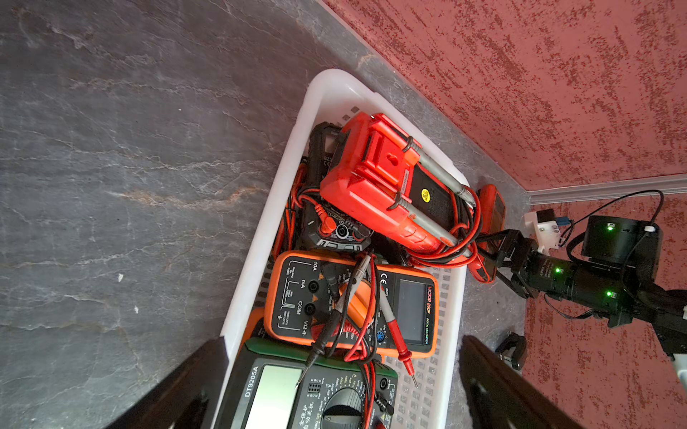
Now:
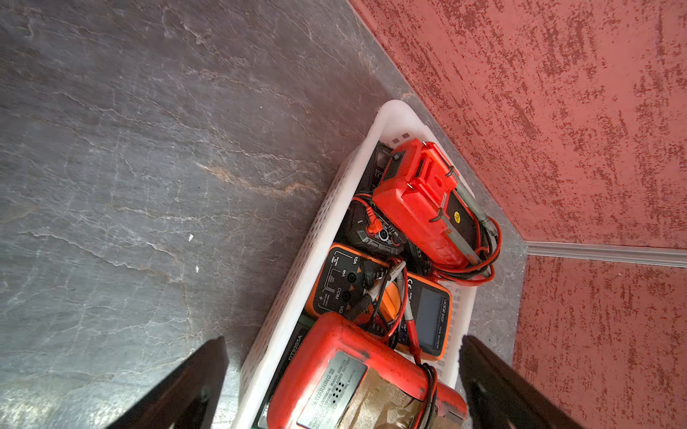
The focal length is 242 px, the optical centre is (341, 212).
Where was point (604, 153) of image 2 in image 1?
[603, 81]
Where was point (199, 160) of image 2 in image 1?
[111, 188]
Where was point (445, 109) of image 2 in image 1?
[415, 65]
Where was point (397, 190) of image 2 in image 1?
[341, 181]
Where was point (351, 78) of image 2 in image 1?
[292, 52]
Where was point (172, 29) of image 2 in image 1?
[37, 36]
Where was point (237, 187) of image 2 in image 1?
[167, 209]
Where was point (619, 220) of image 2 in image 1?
[627, 152]
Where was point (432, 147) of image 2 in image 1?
[380, 119]
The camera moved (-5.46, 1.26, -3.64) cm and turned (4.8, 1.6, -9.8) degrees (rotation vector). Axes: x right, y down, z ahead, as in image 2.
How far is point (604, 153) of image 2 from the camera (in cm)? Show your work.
In image 1: (603, 81)
Lens distortion: small, but non-square pixels can throw off triangulation
Depth by eye ≈ 43.7 cm
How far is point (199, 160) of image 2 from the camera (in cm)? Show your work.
In image 1: (111, 188)
Lens distortion: small
Without the rotation = (111, 188) rotated by (-4.8, -1.6, 9.8) degrees = (107, 168)
Parallax in x = 107 - 199 = -92 px
Pixels from centre = 107 - 341 = -234 px
Depth = (focal length * move right - pixels from centre * move ahead) / parallax = (242 * (-5.46) - (-234) * (-3.64)) / (-92) = (-1321.32 - 851.76) / (-92) = -2173.08 / (-92) = 23.6 cm
